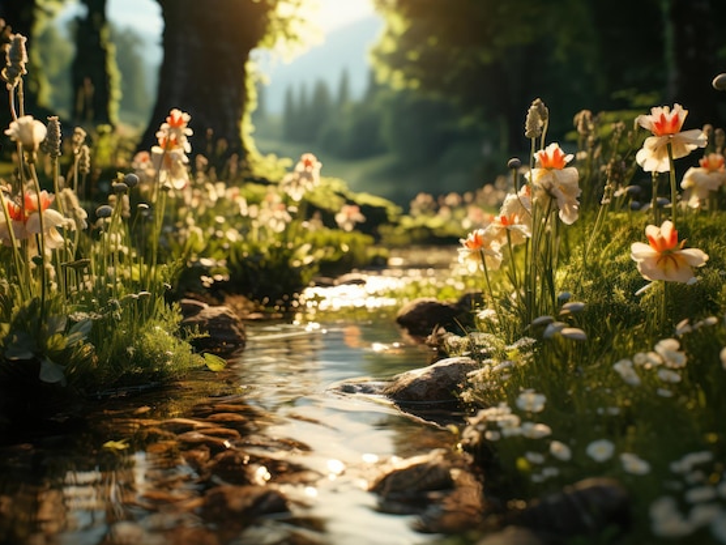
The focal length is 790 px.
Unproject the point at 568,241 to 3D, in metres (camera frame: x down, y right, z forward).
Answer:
(-0.28, 1.85, 7.04)

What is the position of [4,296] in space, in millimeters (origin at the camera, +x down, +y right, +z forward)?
(140, -2138, 4695)

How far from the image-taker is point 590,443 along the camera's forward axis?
3.44 m

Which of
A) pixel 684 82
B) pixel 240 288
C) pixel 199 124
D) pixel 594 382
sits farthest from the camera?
pixel 199 124

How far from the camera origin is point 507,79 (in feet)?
121

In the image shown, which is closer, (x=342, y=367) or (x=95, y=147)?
(x=342, y=367)

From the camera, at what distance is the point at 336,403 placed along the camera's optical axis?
16.9 feet

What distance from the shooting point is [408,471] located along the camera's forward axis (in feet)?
12.0

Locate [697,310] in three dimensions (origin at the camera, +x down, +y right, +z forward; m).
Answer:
(0.24, 2.09, 4.90)

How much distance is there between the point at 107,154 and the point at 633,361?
13.5m

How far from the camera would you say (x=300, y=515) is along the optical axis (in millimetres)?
3313

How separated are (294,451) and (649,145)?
2.81 meters

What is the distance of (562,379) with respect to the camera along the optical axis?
13.4 feet

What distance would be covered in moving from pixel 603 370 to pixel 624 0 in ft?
83.7

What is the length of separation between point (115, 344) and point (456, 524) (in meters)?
2.94

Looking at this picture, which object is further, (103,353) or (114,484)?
(103,353)

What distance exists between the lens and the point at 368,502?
137 inches

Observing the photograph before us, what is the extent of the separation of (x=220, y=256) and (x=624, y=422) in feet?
22.9

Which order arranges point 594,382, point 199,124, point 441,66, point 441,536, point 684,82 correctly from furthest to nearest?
point 441,66, point 199,124, point 684,82, point 594,382, point 441,536

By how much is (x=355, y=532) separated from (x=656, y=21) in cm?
2686

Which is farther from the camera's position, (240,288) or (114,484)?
(240,288)

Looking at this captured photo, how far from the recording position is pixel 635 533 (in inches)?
113

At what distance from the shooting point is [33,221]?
4.57 metres
